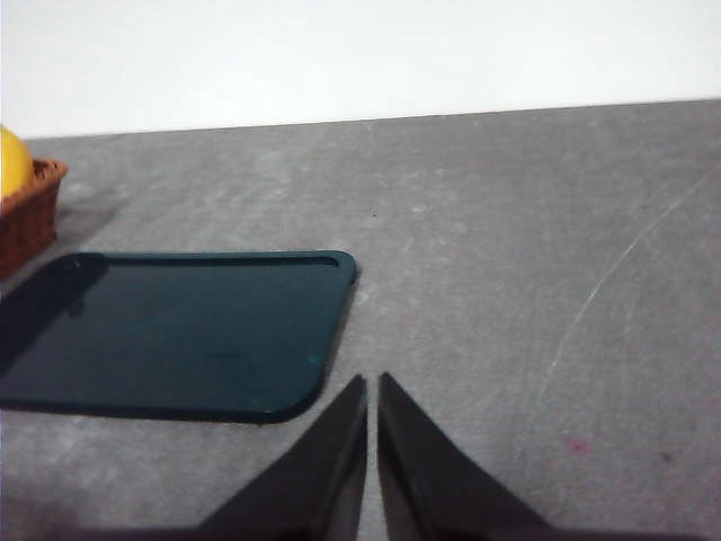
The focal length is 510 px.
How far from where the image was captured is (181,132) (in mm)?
730

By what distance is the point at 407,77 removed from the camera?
647mm

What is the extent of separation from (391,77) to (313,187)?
0.22m

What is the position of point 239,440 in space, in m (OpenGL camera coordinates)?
(-0.067, -0.088, -0.262)

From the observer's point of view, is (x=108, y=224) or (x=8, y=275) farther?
(x=108, y=224)

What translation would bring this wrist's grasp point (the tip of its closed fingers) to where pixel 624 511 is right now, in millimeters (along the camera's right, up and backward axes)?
(103, -70, -85)

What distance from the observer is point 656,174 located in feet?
1.50

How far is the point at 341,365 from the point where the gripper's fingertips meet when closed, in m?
0.18

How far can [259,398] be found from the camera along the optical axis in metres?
0.28

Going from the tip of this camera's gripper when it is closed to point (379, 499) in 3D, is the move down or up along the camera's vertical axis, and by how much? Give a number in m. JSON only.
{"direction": "down", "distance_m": 0.072}

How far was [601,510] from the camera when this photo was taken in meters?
0.21

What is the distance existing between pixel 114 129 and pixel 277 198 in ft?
1.29

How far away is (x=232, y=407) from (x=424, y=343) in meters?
0.12

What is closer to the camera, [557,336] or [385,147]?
[557,336]

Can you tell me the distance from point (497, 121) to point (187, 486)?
0.54m

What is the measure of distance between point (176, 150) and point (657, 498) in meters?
0.64

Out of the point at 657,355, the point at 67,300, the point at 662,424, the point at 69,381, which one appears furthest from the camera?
the point at 67,300

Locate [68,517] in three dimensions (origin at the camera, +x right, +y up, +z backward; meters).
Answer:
(-0.139, -0.115, -0.235)

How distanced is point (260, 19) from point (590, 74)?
40.9cm

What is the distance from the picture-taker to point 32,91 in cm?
73.2

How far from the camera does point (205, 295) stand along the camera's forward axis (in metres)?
0.37

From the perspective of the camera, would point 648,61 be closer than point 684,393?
No

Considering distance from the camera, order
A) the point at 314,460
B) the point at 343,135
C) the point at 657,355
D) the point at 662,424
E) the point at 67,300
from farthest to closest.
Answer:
the point at 343,135 > the point at 67,300 > the point at 657,355 > the point at 662,424 > the point at 314,460

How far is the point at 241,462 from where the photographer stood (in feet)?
0.82

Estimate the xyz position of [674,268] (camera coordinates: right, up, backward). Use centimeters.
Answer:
(20.2, 0.0, -33.9)

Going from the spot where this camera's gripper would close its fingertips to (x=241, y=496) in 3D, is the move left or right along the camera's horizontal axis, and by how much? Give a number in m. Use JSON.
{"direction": "left", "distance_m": 0.019}

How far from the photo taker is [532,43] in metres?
0.60
